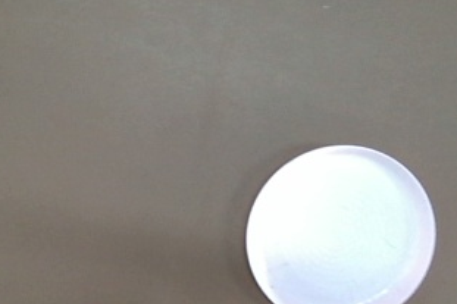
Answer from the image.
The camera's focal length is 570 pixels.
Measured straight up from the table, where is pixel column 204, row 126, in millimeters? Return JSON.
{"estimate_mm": 0}
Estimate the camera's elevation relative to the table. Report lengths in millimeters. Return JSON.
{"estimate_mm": 578}
